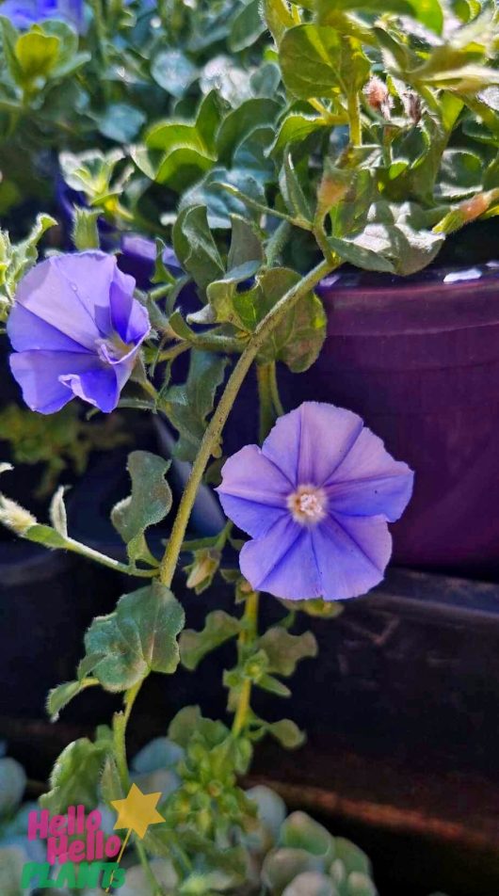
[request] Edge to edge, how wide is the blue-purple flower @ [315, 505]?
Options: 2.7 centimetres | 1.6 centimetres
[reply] 2.7 centimetres
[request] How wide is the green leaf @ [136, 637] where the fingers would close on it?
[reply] 1.2 centimetres
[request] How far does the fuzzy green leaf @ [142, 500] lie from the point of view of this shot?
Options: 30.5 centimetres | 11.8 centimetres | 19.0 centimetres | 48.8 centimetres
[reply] 19.0 centimetres
